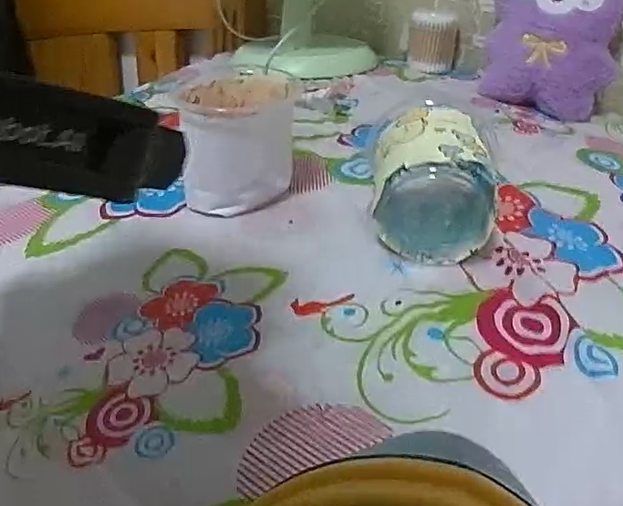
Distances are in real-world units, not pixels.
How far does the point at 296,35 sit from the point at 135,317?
47.5cm

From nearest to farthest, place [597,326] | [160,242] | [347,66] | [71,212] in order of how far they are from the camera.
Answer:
1. [597,326]
2. [160,242]
3. [71,212]
4. [347,66]

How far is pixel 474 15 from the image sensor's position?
2.062ft

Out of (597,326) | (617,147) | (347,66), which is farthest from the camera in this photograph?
(347,66)

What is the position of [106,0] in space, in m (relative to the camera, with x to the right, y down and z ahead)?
(-0.357, -0.442, 0.842)

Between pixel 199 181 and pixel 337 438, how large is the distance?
0.617 feet

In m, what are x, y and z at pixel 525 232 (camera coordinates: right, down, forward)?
(0.128, -0.016, 0.324)

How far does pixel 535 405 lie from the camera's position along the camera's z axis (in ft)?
0.677

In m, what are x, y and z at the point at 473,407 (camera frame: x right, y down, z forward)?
(0.063, 0.060, 0.207)

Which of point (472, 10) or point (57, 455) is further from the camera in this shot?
point (472, 10)

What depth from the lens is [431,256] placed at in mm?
292

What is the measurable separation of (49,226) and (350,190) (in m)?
0.199

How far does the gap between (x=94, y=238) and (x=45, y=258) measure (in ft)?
0.107

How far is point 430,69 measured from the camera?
25.34 inches

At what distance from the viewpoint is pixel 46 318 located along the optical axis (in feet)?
0.869

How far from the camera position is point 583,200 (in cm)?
37.1

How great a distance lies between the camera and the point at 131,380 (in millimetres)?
226

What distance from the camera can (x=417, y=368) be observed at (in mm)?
226

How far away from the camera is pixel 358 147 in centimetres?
42.8

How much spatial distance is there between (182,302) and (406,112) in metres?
0.155

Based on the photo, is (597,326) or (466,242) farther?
(466,242)

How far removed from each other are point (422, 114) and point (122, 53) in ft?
2.620
